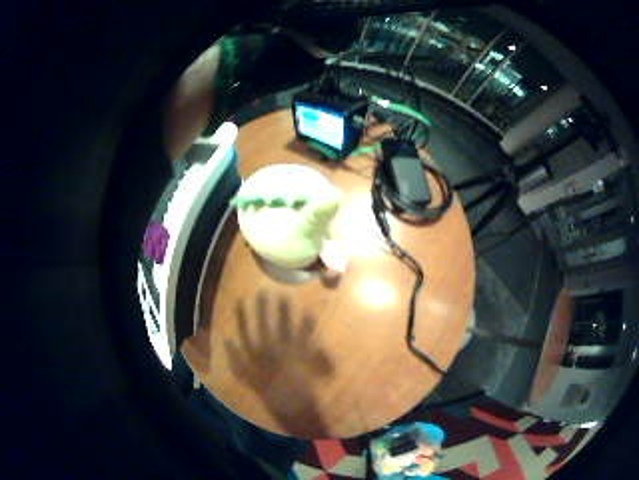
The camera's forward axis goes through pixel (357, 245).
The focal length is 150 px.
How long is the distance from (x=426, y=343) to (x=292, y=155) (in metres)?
0.440

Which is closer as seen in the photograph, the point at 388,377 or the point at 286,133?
the point at 388,377

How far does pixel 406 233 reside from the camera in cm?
26.5

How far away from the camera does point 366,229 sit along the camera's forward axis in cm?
25.5

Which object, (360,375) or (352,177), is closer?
(360,375)

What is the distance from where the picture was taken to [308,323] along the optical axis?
20.9 cm

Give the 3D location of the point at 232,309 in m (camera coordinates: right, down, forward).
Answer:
(-0.215, 0.110, 0.197)

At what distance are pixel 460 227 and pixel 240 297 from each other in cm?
43.4

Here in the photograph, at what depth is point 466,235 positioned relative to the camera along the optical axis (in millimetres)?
271

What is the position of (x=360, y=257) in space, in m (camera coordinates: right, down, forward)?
(0.005, 0.019, 0.241)

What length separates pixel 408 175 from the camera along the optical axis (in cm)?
24.7

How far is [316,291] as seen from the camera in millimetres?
222

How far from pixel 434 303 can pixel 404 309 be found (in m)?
0.057

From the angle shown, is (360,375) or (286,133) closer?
(360,375)

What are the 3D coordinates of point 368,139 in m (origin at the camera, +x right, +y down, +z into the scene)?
(0.025, -0.245, 0.302)

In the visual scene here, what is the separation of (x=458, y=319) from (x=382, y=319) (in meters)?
0.149

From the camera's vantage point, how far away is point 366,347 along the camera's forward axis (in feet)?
0.673

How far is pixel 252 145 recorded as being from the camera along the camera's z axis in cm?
27.3

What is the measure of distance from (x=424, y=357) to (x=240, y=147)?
0.609m

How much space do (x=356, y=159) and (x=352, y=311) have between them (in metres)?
0.290

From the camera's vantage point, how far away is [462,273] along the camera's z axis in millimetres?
250
